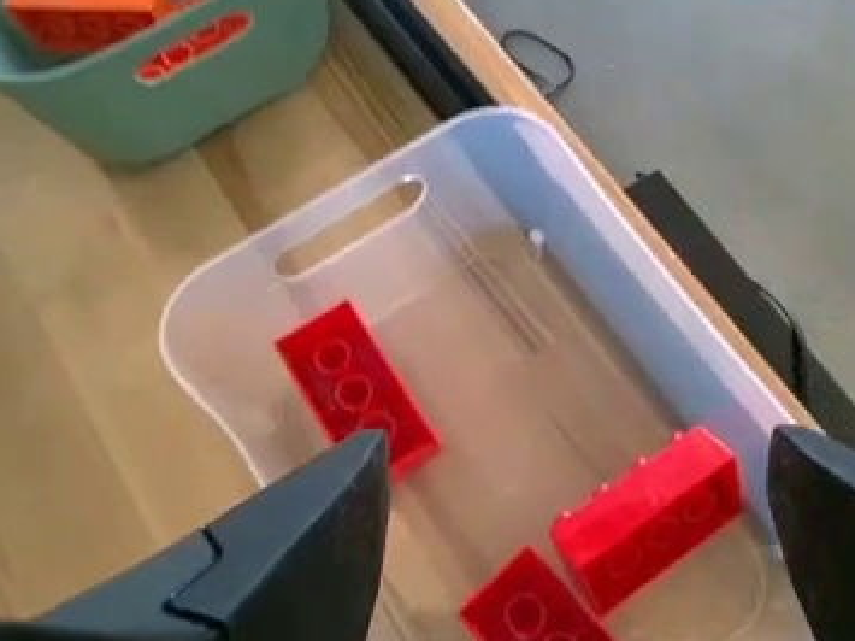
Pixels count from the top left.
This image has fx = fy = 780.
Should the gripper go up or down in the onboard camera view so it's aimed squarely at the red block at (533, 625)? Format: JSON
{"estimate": "down"}
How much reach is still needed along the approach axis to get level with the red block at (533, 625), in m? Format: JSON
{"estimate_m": 0.10}
